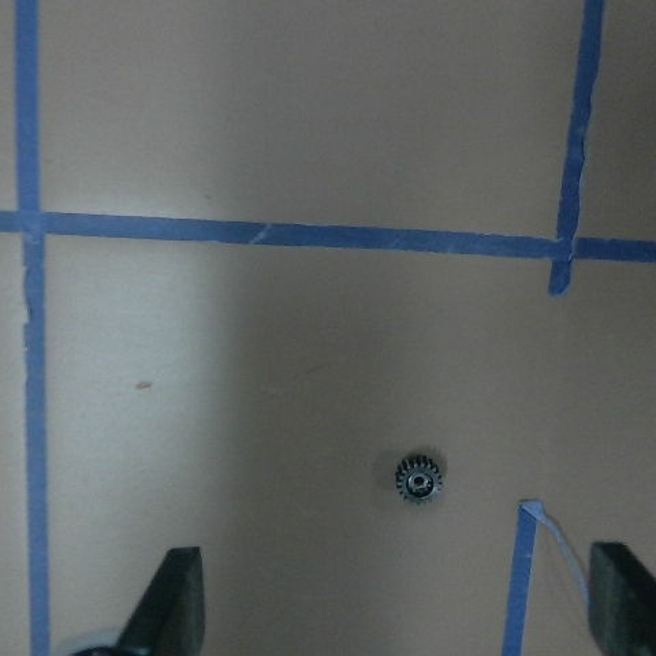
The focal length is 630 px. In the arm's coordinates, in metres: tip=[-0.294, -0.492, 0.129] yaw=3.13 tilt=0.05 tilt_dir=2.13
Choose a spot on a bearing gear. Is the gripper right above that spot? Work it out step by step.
Bearing gear: pixel (418, 477)
Where the gripper would land: (362, 403)
Gap right in the picture: about 0.027 m
Gap up in the picture: about -0.039 m
Picture right, in the arm's axes = (cos(yaw), sin(yaw)) = (cos(3.13), sin(3.13)) = (-1.000, 0.012)
Picture up, in the arm's axes = (-sin(yaw), cos(yaw)) = (-0.012, -1.000)
Move = gap right * picture right + gap up * picture up = 0.027 * (-1.000, 0.012) + (-0.039) * (-0.012, -1.000) = (-0.027, 0.039) m
Goal = tip + move = (-0.294, -0.492) + (-0.027, 0.039) = (-0.321, -0.453) m
Length of the move = sqrt((-0.027)^2 + 0.039^2) = 0.047 m
Lined up (within 0.02 m)? 0.047 >= 0.02, so no
